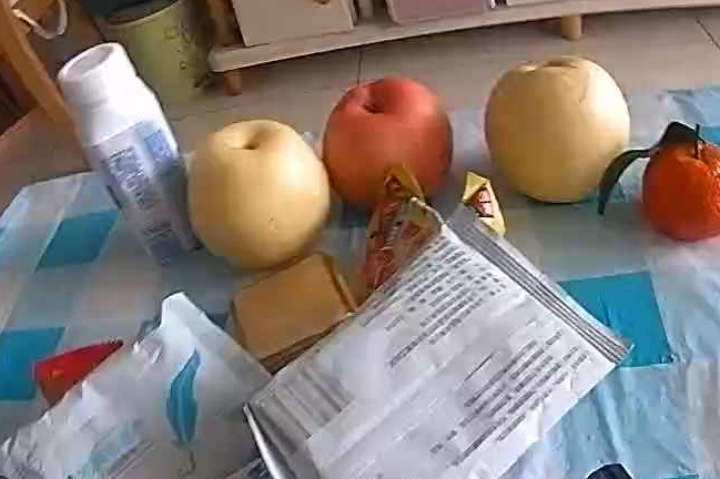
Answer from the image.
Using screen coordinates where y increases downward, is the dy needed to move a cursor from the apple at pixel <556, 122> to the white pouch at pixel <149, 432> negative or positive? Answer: Positive.
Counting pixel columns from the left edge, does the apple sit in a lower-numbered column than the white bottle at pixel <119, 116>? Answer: No.
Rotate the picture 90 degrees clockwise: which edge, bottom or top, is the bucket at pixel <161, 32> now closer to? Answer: Top.
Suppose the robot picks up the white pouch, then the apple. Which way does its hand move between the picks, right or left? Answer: Right.
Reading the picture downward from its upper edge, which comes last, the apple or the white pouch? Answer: The white pouch.
